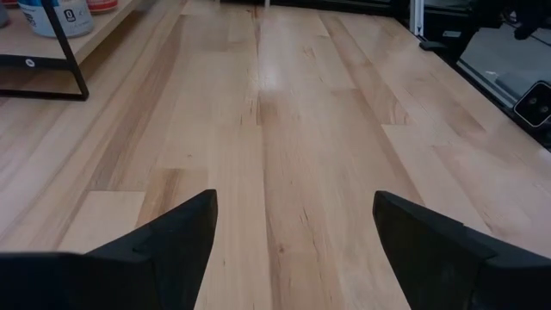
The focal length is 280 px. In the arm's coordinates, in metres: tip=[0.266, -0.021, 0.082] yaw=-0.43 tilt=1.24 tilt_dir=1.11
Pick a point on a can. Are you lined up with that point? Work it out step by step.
Can: at (37, 16)
Going straight down, the gripper lands at: (278, 307)
Error right in the picture: about -0.245 m
Error up in the picture: about 0.221 m
Picture right, in the arm's axes = (cos(yaw), sin(yaw)) = (cos(-0.43), sin(-0.43)) = (0.909, -0.417)
Picture up, in the arm's axes = (-sin(yaw), cos(yaw)) = (0.417, 0.909)
Move = error right * picture right + error up * picture up = -0.245 * (0.909, -0.417) + 0.221 * (0.417, 0.909) = (-0.131, 0.303) m
Goal = tip + move = (0.266, -0.021) + (-0.131, 0.303) = (0.135, 0.282) m
Length of the move = sqrt((-0.131)^2 + 0.303^2) = 0.330 m
Lined up (within 0.02 m)? 0.330 >= 0.02, so no
